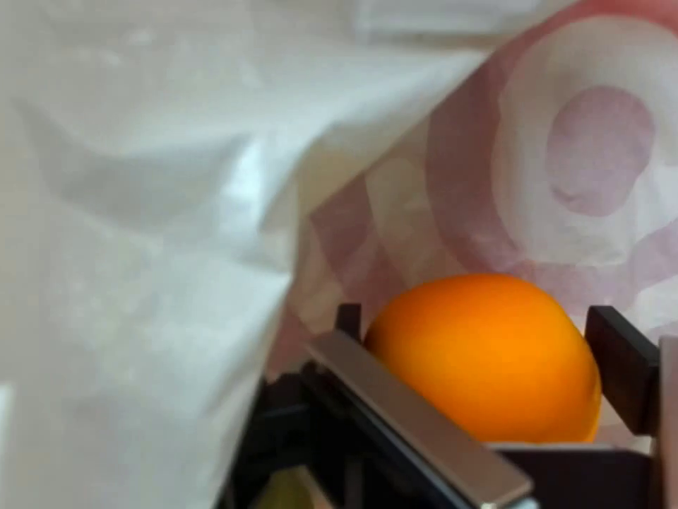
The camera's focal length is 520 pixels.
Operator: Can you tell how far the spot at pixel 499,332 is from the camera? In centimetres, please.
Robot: Estimated at 12.6 cm.
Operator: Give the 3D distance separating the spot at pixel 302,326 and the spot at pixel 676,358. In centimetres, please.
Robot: 12.1 cm or so.
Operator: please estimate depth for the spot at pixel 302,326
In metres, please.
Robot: It's 0.194 m away.
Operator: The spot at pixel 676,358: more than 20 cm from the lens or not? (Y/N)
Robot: N
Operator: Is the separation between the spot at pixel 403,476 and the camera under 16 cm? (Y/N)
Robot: Y
